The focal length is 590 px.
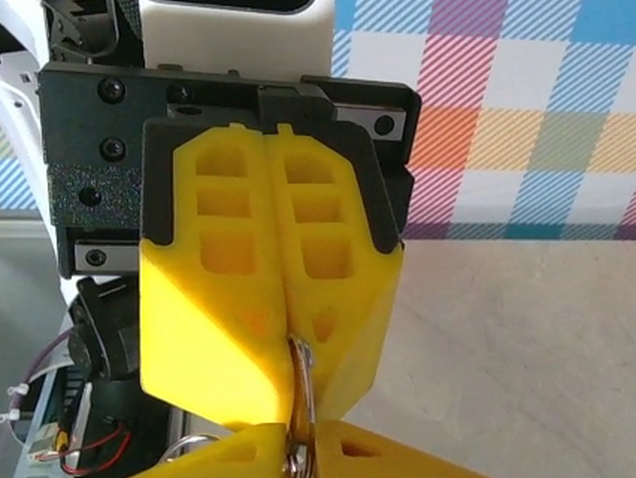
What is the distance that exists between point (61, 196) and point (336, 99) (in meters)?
0.079

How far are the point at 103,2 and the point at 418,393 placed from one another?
16.93 inches

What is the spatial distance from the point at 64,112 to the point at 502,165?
72.9 cm

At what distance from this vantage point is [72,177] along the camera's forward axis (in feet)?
0.480

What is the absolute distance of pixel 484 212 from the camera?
0.841m

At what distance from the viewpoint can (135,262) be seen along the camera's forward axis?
0.168 meters

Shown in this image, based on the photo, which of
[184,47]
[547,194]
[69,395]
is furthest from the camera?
[547,194]

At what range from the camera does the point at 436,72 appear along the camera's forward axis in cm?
70.4

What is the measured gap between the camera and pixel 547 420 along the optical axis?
55.4cm

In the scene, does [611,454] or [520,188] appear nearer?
[611,454]

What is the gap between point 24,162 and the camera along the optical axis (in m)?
0.438

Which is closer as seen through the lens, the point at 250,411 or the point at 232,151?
the point at 250,411

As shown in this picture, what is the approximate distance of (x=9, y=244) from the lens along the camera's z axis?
2.246 ft

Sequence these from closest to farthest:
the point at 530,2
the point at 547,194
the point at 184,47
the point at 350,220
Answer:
the point at 350,220 < the point at 184,47 < the point at 530,2 < the point at 547,194

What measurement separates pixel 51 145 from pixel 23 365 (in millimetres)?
477

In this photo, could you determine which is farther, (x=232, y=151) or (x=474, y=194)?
(x=474, y=194)

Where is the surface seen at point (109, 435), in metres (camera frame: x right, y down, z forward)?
(-0.171, 0.161, 0.473)

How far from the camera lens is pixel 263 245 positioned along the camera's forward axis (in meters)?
0.108

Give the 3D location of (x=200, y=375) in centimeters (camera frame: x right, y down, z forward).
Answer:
(-2.1, 2.4, 10.2)

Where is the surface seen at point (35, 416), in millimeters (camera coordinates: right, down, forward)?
(-247, 154, 500)

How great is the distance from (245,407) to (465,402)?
506 millimetres

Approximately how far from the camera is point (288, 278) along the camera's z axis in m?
0.105
